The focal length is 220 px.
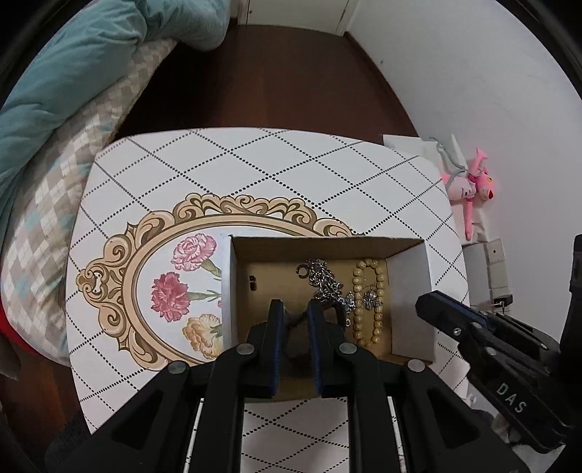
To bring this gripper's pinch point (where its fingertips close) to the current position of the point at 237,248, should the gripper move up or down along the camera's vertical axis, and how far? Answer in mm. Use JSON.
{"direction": "up", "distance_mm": 34}

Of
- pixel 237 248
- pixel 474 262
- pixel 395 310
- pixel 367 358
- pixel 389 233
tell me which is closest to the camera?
pixel 367 358

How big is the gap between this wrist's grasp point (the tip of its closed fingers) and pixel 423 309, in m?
0.10

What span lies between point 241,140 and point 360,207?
174 millimetres

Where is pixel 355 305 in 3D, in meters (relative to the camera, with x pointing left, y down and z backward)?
(-0.067, 0.061, -0.226)

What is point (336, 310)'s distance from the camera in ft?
0.71

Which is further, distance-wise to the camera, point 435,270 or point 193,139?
point 435,270

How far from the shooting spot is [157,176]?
0.738 ft

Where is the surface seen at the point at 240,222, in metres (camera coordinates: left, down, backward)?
(0.055, -0.027, -0.232)

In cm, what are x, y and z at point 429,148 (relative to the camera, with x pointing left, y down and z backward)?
(-51.1, -37.1, -66.9)

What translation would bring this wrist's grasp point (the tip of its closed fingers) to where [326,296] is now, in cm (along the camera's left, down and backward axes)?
(-3.4, 1.4, -8.9)

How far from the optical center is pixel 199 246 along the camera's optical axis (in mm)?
216

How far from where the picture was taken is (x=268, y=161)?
0.845 ft

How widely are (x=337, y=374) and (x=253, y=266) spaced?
0.538 ft

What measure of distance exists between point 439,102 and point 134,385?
1.27 metres

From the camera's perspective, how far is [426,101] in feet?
2.50

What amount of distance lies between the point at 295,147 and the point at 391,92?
123.4 cm

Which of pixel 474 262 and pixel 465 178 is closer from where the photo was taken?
pixel 465 178

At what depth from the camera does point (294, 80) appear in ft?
3.11

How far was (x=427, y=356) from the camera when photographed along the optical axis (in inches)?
6.57

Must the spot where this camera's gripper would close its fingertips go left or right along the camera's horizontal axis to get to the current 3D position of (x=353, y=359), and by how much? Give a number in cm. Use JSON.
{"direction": "right", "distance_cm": 2.1}

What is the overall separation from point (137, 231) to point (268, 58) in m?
1.36

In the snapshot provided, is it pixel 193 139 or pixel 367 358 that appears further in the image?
pixel 193 139

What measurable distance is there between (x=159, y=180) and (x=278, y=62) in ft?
4.14

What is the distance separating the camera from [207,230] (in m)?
0.22

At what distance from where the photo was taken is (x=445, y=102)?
65.3cm

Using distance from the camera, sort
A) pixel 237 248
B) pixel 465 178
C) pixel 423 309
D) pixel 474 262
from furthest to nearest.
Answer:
pixel 474 262 > pixel 465 178 > pixel 237 248 > pixel 423 309
